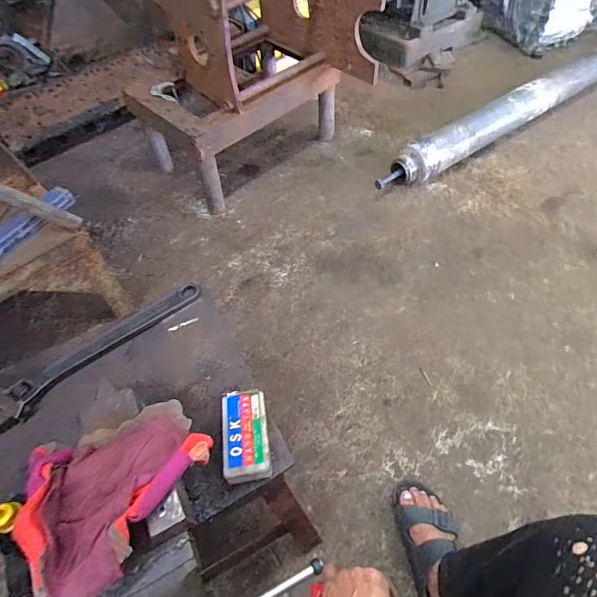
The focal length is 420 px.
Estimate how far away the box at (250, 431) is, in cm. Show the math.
Endpoints: (243, 391), (249, 481)
True size ≈ 12.2 cm
Size in pixels = √((249 − 243)² + (481 − 391)²) = 90 px
Depth = focal length × true size / size in pixels = 420 × 12.2 / 90 = 56.9 cm
